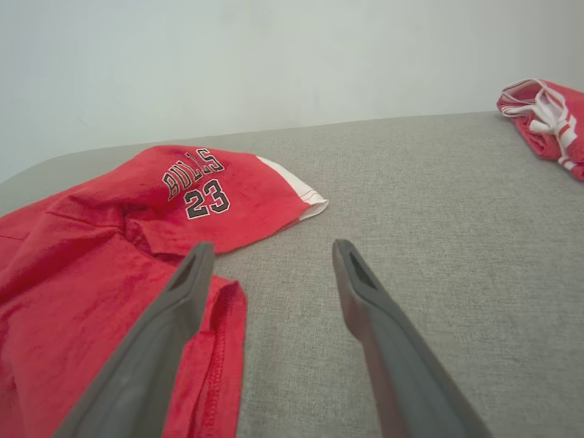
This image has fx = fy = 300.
> Can you tell how far the surface at column 33, row 262 is from the camera in centimeters? A rough figure will do. Just the number.
19
> What's the distance from my viewpoint to the surface at column 490, row 358 in centimeters? A rough figure will do. Just the number.
14
> Next: the surface at column 359, row 392 or the surface at column 388, row 18, which is closer to the camera?
surface at column 359, row 392
> For my depth test, please say which of the surface at column 54, row 302 and the surface at column 403, row 78 is the farther object.
surface at column 403, row 78
> At what distance from the camera does the surface at column 441, row 250 appear in centimeters? A rough figure will do. Just the number.
20
